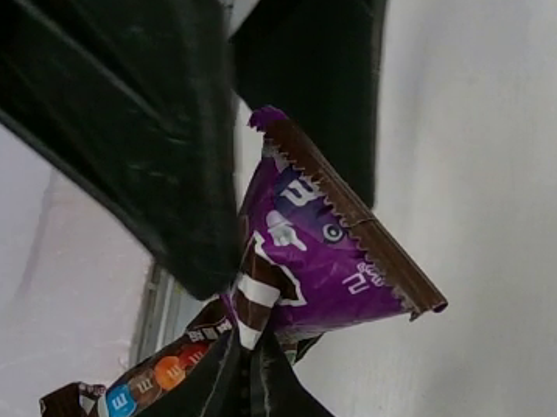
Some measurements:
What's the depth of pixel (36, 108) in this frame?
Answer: 131 mm
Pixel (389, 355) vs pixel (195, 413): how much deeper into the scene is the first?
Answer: 184 mm
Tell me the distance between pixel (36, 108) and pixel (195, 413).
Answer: 77 mm
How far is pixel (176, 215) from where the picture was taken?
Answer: 128 mm
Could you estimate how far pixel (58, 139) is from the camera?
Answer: 130 mm
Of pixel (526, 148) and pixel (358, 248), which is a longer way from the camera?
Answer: pixel (526, 148)
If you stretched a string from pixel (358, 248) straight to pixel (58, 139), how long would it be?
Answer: 67 mm
